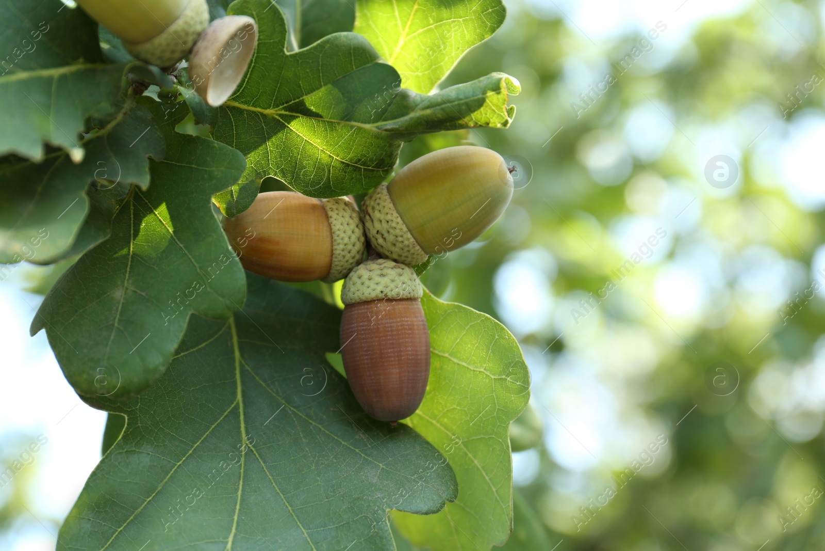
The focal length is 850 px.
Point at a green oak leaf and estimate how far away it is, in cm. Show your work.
Position in the image: (148, 272)
Opposite edges: (81, 393), (217, 143)
Size in pixels = sqrt((217 - 81)^2 + (393 - 143)^2) = 285 px
Physical size ≈ 4.6 cm
Distance from the camera = focal length * physical size / size in pixels = 850 * 4.6 / 285 = 13.7 cm
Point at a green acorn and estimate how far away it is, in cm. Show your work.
Position in the image: (437, 203)
Opposite edges: (368, 238), (510, 169)
Size in pixels = sqrt((510 - 368)^2 + (238 - 169)^2) = 158 px
Physical size ≈ 3.0 cm
Distance from the camera = focal length * physical size / size in pixels = 850 * 3.0 / 158 = 16.1 cm
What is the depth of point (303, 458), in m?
0.162
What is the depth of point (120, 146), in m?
0.137
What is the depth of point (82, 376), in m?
0.132
